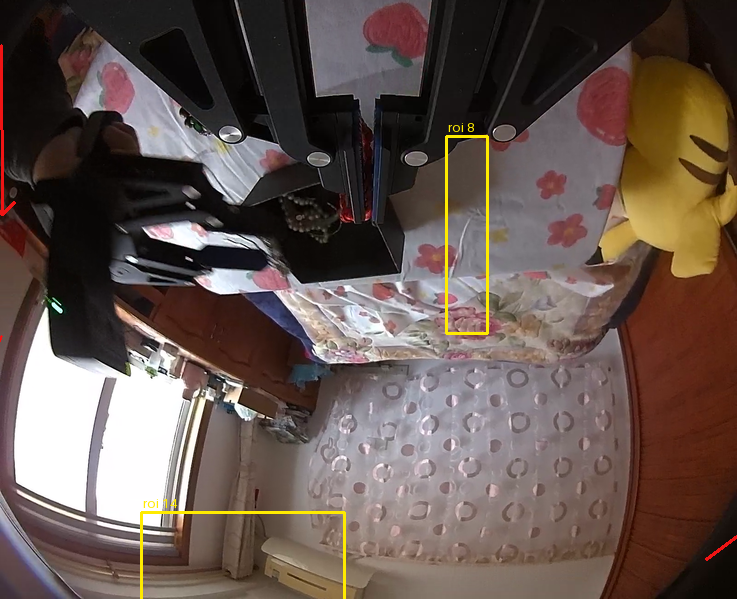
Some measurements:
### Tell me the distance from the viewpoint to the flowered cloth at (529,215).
265 millimetres

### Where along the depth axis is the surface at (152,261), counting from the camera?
152 millimetres

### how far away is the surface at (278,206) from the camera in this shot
297 millimetres

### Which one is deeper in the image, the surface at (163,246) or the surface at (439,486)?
the surface at (439,486)

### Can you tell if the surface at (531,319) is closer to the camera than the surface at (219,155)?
no

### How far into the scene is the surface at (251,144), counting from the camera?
244 millimetres

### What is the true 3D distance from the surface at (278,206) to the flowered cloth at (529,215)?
276 millimetres

